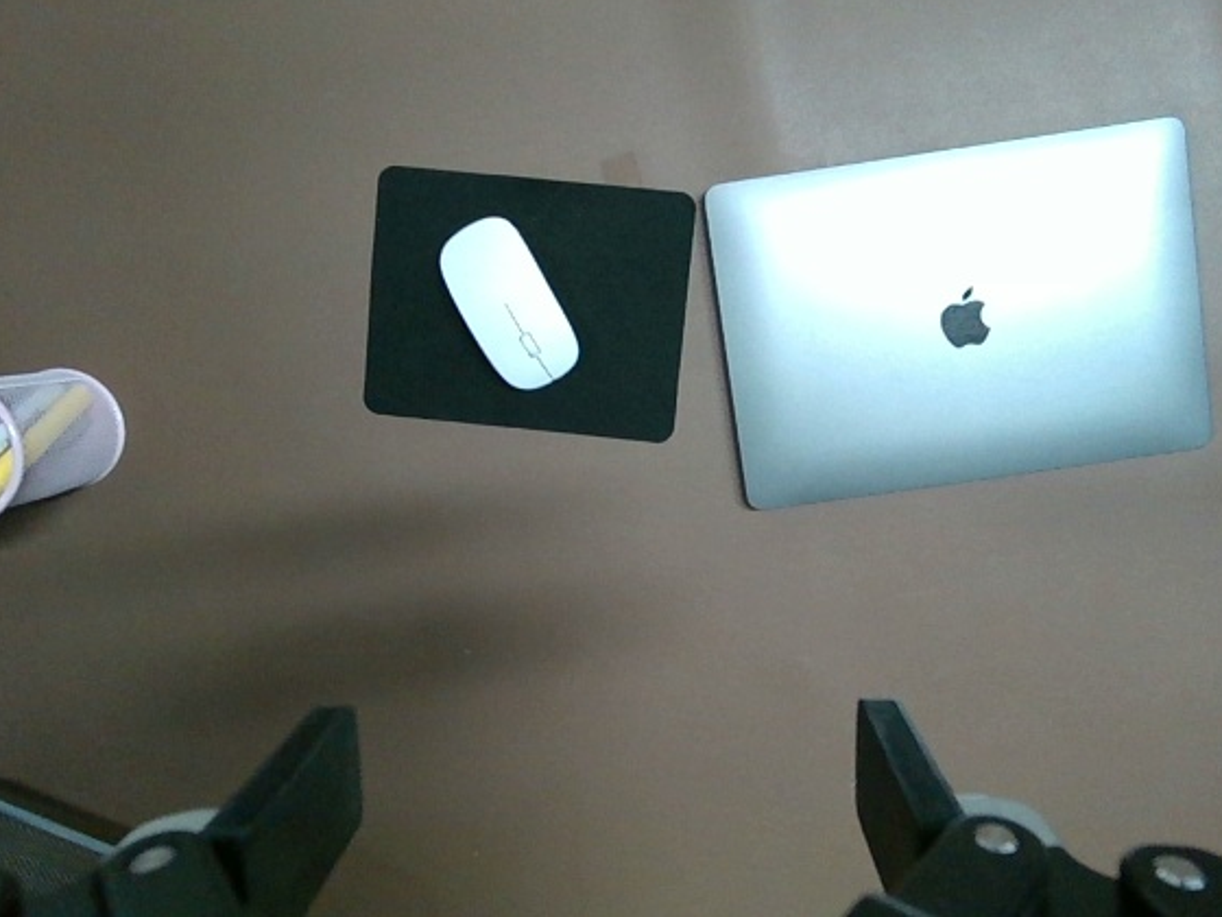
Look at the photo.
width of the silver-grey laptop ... 0.208 m
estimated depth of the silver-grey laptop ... 0.539 m
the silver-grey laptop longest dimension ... 0.304 m
